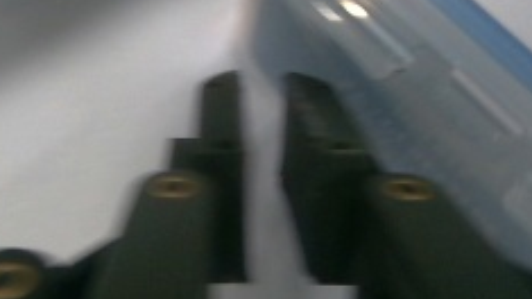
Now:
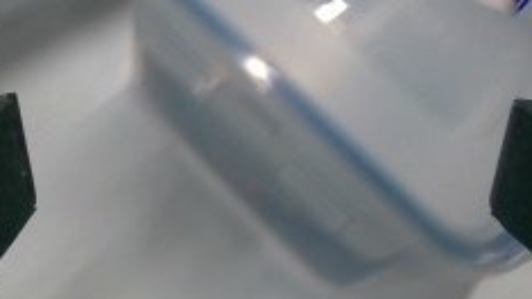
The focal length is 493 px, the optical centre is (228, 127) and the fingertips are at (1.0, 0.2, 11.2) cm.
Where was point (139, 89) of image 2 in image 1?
[248, 40]
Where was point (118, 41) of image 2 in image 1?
out of view
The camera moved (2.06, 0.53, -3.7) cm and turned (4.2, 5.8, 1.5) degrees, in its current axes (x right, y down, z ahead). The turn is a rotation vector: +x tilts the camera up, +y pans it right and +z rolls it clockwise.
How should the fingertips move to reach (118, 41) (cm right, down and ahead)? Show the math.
Same point in image 1: out of view, so can't triangulate
Depth by eye ≈ 18.9 cm
Right of the camera = (x - centre x) * depth / focal length = (118 - 228) * 18.9 / 493 = -4.2 cm
Down from the camera = (y - centre y) * depth / focal length = (41 - 127) * 18.9 / 493 = -3.3 cm
From the fingertips = (right, down, depth) - fingertips = (-4.2, -3.3, 18.9) - (1.0, 0.2, 11.2) = (-5.2, -3.5, 7.7) cm
Between the fingers? no
